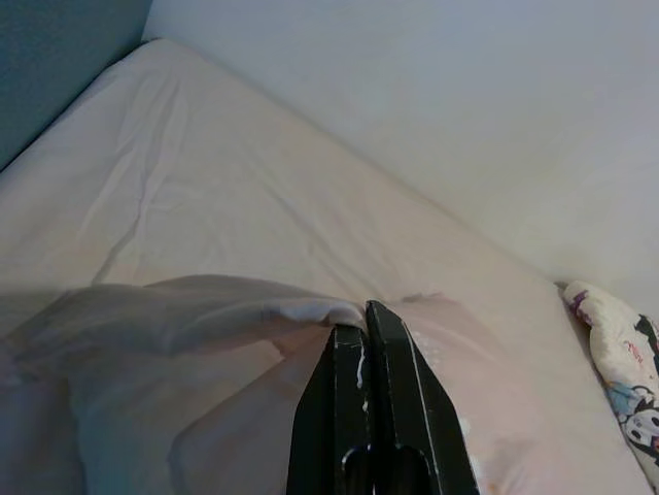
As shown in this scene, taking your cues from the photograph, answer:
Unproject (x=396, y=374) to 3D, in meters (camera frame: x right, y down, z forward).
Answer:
(0.012, 0.024, 0.080)

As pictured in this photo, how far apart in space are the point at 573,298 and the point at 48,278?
1.261 m

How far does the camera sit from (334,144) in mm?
878

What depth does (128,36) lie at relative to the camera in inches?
25.07

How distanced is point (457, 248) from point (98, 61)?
0.762 m

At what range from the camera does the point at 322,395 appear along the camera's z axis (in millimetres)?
80

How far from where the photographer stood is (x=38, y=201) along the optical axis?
406 millimetres

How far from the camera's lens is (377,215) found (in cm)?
82.4

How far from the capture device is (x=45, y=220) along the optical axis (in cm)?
40.0

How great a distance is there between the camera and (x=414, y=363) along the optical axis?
8.4 cm

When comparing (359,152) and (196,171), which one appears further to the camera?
(359,152)

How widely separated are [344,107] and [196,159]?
379 millimetres

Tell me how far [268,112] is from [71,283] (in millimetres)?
522

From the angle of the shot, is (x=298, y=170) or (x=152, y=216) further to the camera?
(x=298, y=170)

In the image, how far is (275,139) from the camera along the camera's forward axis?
2.498 ft

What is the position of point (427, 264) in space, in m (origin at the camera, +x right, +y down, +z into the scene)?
(0.191, 0.033, 0.831)

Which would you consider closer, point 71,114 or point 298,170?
point 71,114
